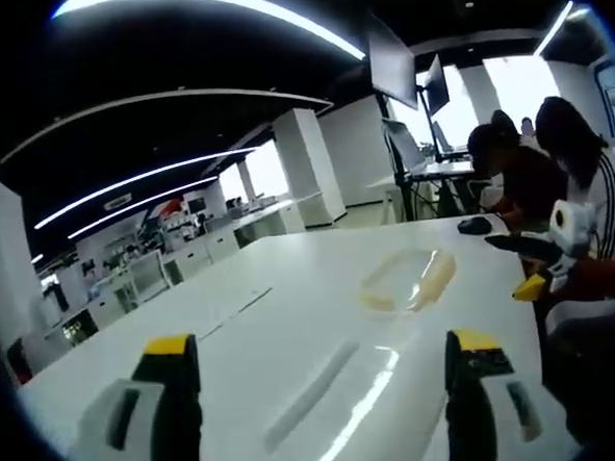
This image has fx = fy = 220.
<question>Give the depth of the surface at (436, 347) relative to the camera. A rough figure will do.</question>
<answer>0.2 meters.</answer>
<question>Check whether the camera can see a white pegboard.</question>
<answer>No.</answer>
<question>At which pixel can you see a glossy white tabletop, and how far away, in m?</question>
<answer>(295, 330), 0.4 meters</answer>
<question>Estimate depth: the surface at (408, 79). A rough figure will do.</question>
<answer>0.8 meters.</answer>
